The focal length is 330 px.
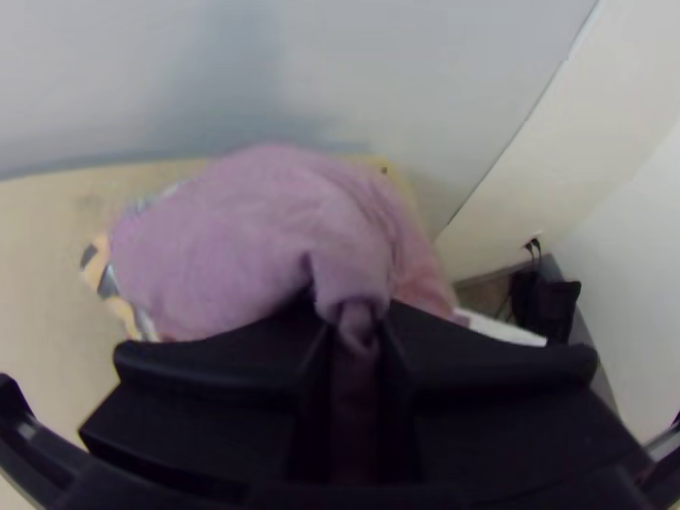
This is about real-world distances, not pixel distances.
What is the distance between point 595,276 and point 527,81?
4.010 ft

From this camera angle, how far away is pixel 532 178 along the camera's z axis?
638mm

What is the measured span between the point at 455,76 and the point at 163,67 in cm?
33.4

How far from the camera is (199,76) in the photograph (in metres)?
0.25

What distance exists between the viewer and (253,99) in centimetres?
29.6

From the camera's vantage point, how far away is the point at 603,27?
0.27m

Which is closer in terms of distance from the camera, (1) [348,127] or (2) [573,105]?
(1) [348,127]

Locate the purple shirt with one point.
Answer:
(254, 236)

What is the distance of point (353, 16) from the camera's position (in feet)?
0.80

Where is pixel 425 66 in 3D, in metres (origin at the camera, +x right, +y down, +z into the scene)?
(0.097, -0.214, 0.317)

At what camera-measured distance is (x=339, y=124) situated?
1.188ft

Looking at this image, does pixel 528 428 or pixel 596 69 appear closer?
pixel 528 428

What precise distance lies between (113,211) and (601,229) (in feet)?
5.20

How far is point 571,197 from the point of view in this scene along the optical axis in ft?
2.74

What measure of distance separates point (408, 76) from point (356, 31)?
0.303 ft

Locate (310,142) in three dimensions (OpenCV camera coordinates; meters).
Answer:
(-0.037, -0.134, 0.371)

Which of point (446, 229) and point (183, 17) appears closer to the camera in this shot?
point (183, 17)

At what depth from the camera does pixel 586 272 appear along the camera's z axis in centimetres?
118.0
